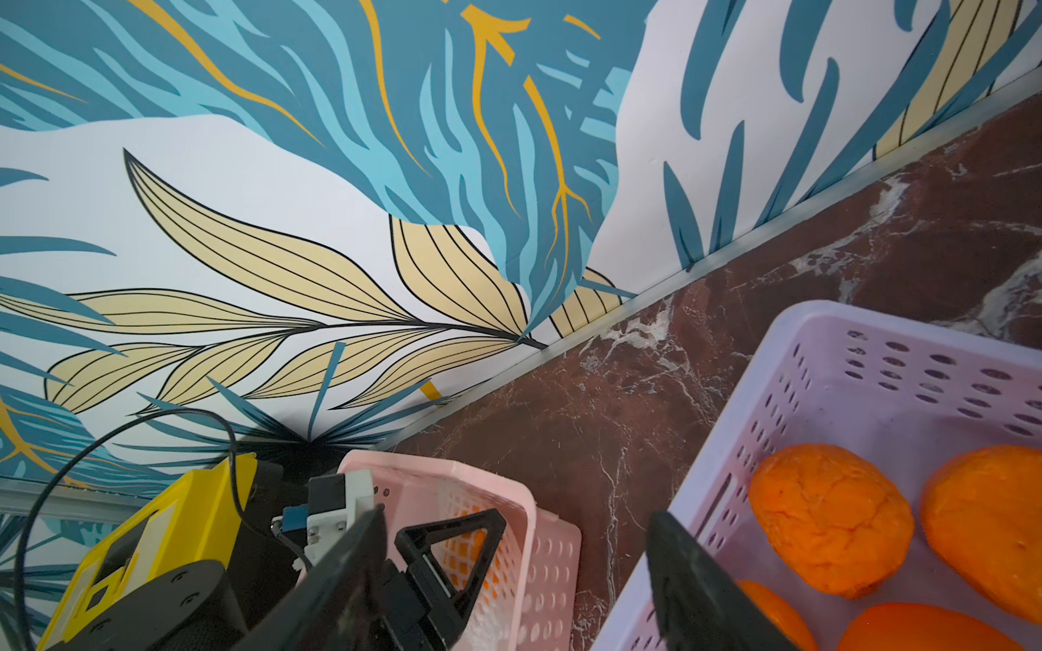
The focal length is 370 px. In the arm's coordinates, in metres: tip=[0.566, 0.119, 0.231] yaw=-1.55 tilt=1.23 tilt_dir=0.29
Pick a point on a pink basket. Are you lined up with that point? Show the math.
Pink basket: pixel (898, 389)
Where the gripper would land if lowered vertically: (716, 595)
Gap right in the picture ≈ 0.125 m
Gap up in the picture ≈ 0.079 m
Picture right, in the arm's axes = (cos(yaw), sin(yaw)) = (cos(-1.55), sin(-1.55)) = (0.021, -1.000)
Picture up, in the arm's axes = (-sin(yaw), cos(yaw)) = (1.000, 0.021)
Move = gap right × picture right + gap up × picture up = 0.125 × (0.021, -1.000) + 0.079 × (1.000, 0.021) = (0.082, -0.123) m
Goal = tip + move = (0.566, 0.119) + (0.082, -0.123) = (0.648, -0.004) m
Length of the move = √(0.082² + (-0.123)²) = 0.148 m
Lined up (within 0.02 m)? 0.148 ≥ 0.02, so no
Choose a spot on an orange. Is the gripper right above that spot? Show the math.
Orange: pixel (833, 514)
Where the gripper would land if lowered vertically: (716, 595)
Gap right in the picture ≈ 0.071 m
Gap up in the picture ≈ 0.022 m
Picture right, in the arm's axes = (cos(yaw), sin(yaw)) = (cos(-1.55), sin(-1.55)) = (0.021, -1.000)
Picture up, in the arm's axes = (-sin(yaw), cos(yaw)) = (1.000, 0.021)
Move = gap right × picture right + gap up × picture up = 0.071 × (0.021, -1.000) + 0.022 × (1.000, 0.021) = (0.023, -0.071) m
Goal = tip + move = (0.566, 0.119) + (0.023, -0.071) = (0.589, 0.048) m
Length of the move = √(0.023² + (-0.071)²) = 0.075 m
Lined up (within 0.02 m)? 0.075 ≥ 0.02, so no
